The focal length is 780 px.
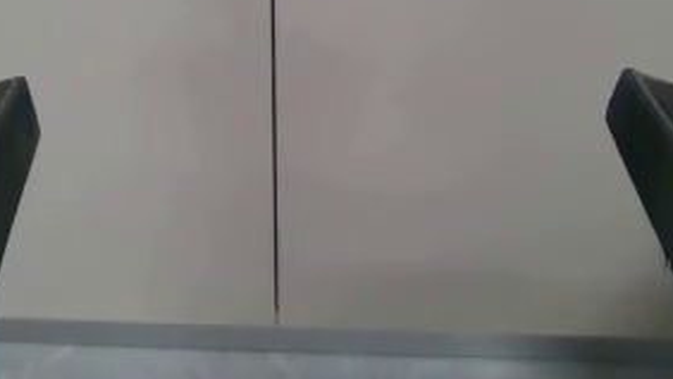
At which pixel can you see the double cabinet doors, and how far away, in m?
[511, 5], 0.550 m

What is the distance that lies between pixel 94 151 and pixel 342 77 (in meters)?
0.217

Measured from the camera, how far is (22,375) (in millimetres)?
850

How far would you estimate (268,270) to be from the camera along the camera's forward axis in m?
0.743

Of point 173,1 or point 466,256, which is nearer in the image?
point 173,1

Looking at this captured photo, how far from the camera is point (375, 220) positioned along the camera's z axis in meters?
0.701

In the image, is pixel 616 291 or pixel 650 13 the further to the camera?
pixel 616 291

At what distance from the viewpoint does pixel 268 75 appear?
0.583 meters

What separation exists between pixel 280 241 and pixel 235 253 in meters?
0.045

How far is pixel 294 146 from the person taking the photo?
0.636m

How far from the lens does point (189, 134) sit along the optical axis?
621mm

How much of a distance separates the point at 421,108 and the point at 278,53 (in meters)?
0.123

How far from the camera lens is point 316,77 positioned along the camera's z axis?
0.587 meters

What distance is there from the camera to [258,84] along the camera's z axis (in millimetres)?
590

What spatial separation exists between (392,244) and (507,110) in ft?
0.577

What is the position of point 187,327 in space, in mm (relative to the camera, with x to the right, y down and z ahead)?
(-169, 155, 866)

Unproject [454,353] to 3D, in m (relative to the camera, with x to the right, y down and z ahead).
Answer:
(0.132, 0.186, 0.904)

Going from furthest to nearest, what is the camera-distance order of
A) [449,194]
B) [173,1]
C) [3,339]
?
[3,339]
[449,194]
[173,1]
